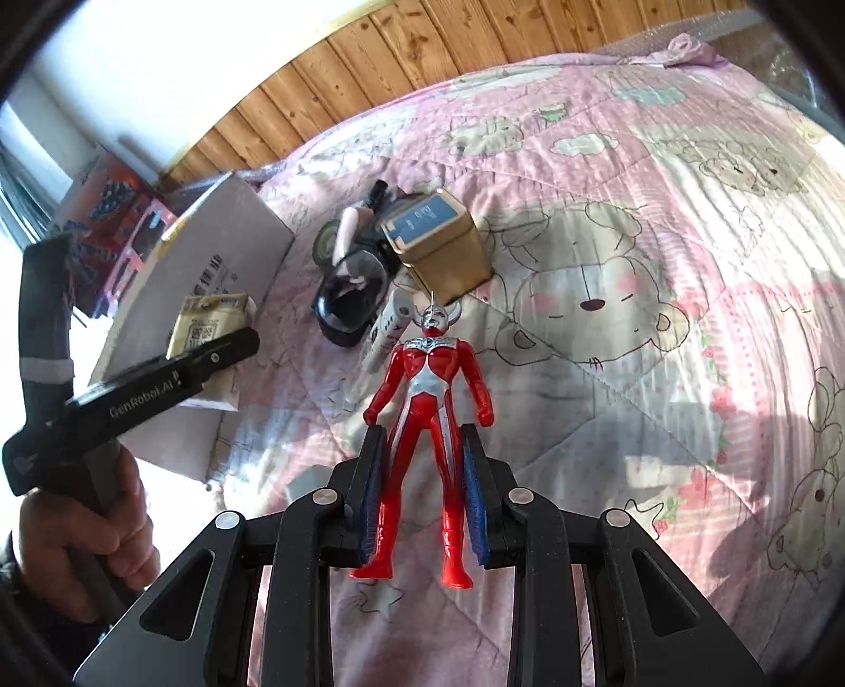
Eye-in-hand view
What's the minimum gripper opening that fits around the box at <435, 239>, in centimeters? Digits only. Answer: 4.6
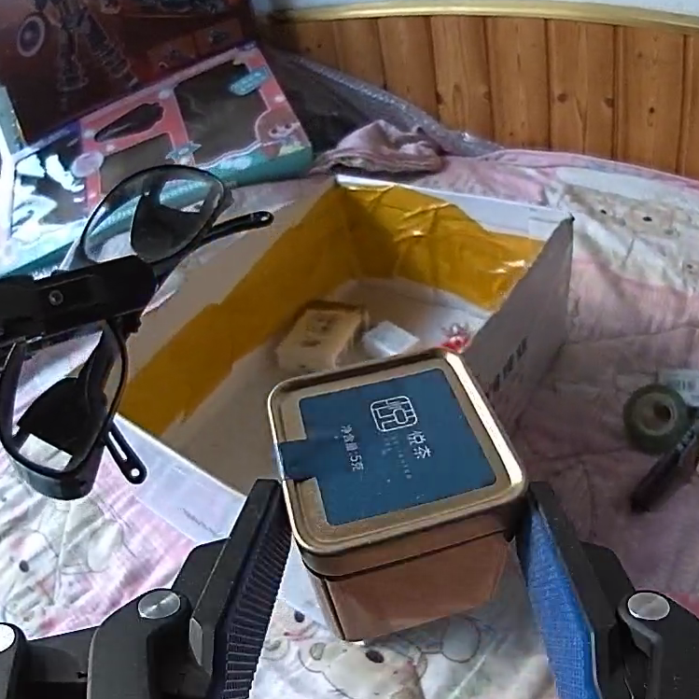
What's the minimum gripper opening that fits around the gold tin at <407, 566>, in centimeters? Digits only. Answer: 4.7
